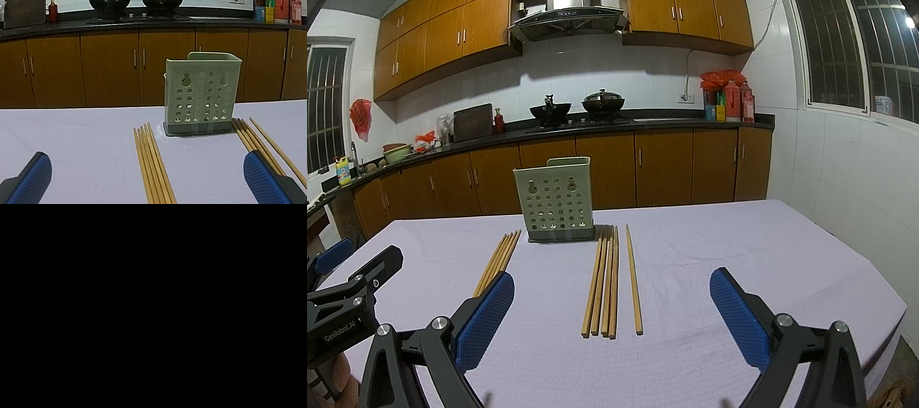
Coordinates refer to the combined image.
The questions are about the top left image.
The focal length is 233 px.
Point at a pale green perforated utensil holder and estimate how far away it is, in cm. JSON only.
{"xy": [201, 94], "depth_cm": 40.1}
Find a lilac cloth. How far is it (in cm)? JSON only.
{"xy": [74, 145], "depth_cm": 39.5}
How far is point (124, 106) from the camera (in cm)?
162.6
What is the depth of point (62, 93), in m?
1.538
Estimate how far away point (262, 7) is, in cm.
189.1
